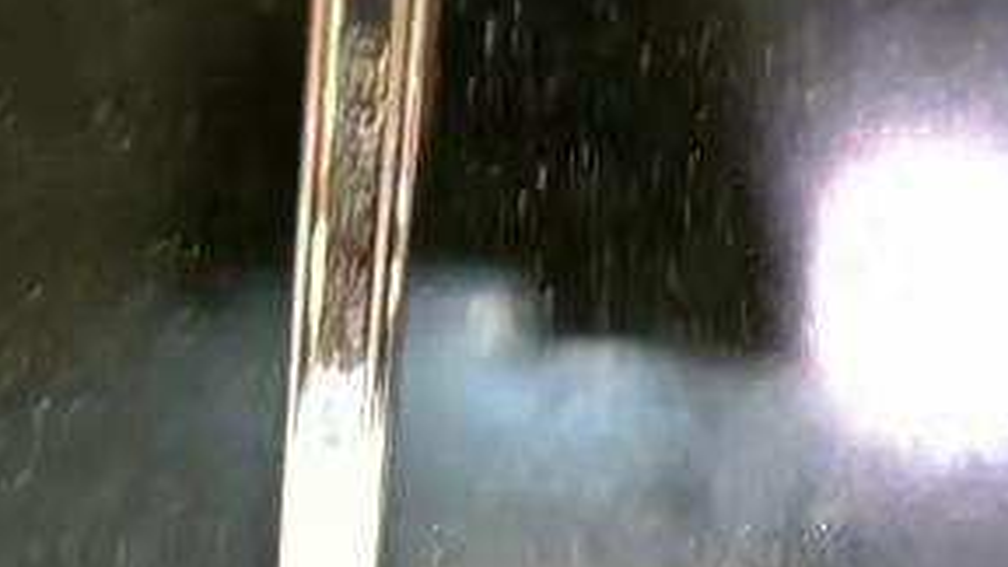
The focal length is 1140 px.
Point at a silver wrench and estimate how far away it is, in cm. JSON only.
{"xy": [344, 330], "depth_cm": 14.3}
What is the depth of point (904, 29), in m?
0.130
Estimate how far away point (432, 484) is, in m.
0.148
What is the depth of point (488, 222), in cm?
13.8
